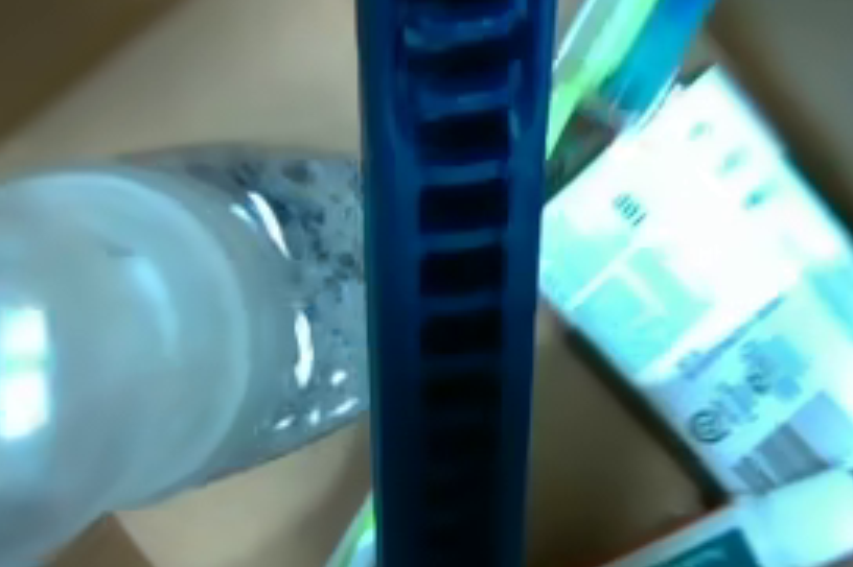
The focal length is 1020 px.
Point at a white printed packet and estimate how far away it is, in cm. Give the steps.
Position in the image: (713, 280)
Endpoints: (637, 384), (839, 226)
Size in the image = √((839 - 637)² + (384 - 226)²) = 256 px
Actual size ≈ 5.2 cm
Distance from the camera = focal length · actual size / size in the image = 1020 · 5.2 / 256 = 20.7 cm
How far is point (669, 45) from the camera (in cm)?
19.6
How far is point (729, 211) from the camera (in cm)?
20.5
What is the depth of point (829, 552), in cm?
20.2
